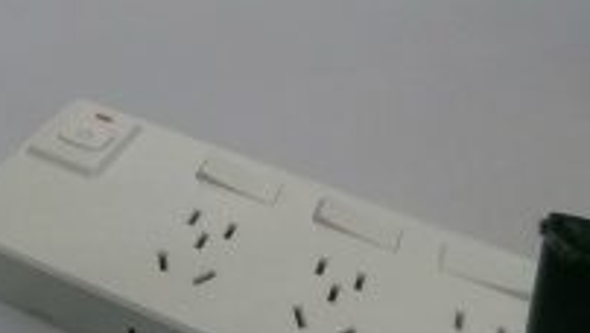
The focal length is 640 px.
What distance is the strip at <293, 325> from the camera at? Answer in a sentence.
That's 7.2 inches.

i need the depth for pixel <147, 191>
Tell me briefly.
Close to 8.3 inches.

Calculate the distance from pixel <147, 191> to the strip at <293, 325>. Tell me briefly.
Around 2.7 inches.

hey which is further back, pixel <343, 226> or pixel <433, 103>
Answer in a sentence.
Pixel <433, 103> is the more distant one.

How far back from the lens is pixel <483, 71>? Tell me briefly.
15.9 inches, roughly.

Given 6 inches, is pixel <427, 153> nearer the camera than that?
no

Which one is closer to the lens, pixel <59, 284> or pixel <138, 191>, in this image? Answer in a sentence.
Pixel <59, 284> is nearer.

